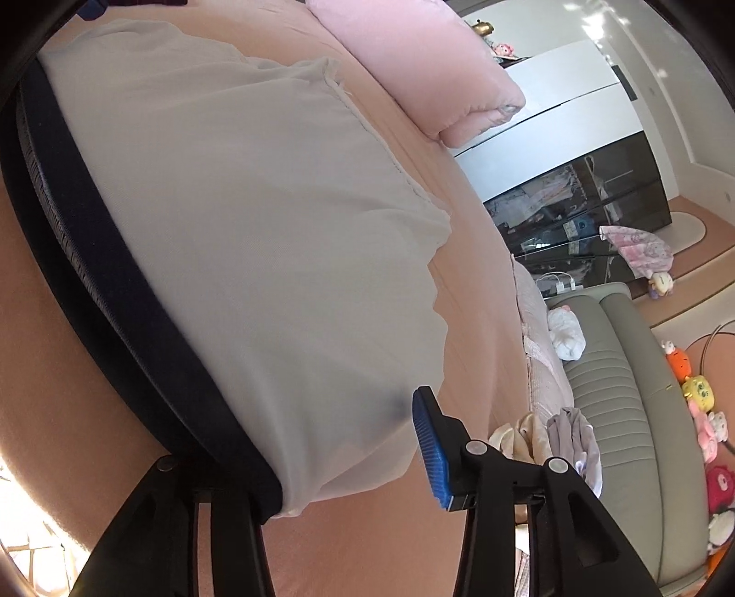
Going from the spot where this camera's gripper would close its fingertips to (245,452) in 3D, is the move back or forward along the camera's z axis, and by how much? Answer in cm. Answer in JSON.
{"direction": "back", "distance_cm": 5.9}

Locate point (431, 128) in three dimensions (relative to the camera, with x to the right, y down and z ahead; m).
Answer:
(0.199, -0.593, 0.719)

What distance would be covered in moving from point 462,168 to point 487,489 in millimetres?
2109

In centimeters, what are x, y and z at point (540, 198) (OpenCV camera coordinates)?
(125.8, -88.2, 164.6)

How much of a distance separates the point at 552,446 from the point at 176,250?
1.243ft

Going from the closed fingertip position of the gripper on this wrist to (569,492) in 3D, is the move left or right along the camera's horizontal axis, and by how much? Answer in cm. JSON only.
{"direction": "right", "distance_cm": 5.2}

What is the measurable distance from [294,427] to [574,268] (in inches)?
98.54

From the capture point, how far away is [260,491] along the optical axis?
2.57 inches

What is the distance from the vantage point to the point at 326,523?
11.1 centimetres

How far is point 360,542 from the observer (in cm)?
11.9

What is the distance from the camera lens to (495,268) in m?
0.710

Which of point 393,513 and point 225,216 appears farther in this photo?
point 393,513

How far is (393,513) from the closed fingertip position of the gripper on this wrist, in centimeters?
8.7

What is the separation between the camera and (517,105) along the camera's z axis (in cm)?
67.2

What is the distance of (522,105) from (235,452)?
46.90 inches

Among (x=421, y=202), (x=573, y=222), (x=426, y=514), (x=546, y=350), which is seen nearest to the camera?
(x=426, y=514)

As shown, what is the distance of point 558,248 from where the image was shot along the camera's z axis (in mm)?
1795

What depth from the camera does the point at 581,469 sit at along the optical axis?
20.1cm

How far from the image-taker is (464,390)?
28.4 cm

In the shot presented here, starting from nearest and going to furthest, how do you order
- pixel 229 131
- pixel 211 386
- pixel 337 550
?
pixel 211 386 → pixel 337 550 → pixel 229 131

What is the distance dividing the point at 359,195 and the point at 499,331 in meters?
0.403

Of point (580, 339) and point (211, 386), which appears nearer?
point (211, 386)

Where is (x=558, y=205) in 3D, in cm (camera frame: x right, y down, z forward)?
(140.5, -84.2, 161.5)

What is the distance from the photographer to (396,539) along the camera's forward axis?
5.40 inches

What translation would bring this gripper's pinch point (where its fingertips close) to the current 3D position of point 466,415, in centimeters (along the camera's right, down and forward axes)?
(10.0, 6.1, 13.8)

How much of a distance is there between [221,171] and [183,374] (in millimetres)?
105
